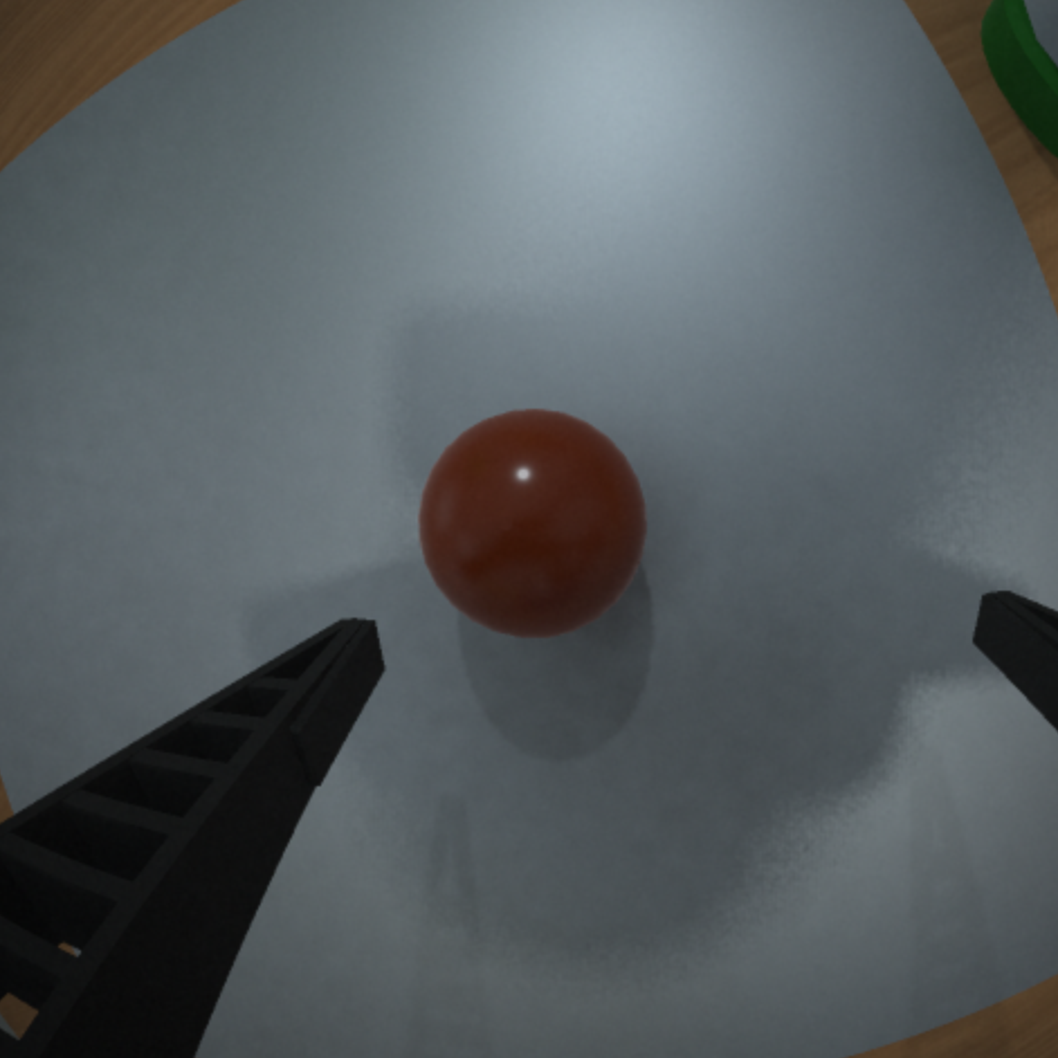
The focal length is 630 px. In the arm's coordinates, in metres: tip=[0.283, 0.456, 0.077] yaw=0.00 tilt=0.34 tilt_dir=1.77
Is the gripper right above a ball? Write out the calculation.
Ball: pixel (533, 524)
Spot straight below the gripper: (684, 607)
Error right in the image ≈ -0.024 m
Error up in the image ≈ 0.019 m
Image right, in the arm's axes = (cos(yaw), sin(yaw)) = (cos(0.00), sin(0.00)) = (1.000, 0.000)
Image up, in the arm's axes = (-sin(yaw), cos(yaw)) = (0.000, 1.000)
Move = error right × image right + error up × image up = -0.024 × (1.000, 0.000) + 0.019 × (0.000, 1.000) = (-0.024, 0.019) m
New position = tip + move = (0.283, 0.456) + (-0.024, 0.019) = (0.259, 0.475) m
Length of the move = √((-0.024)² + 0.019²) = 0.031 m
Lined up (within 0.02 m)? 0.031 ≥ 0.02, so no
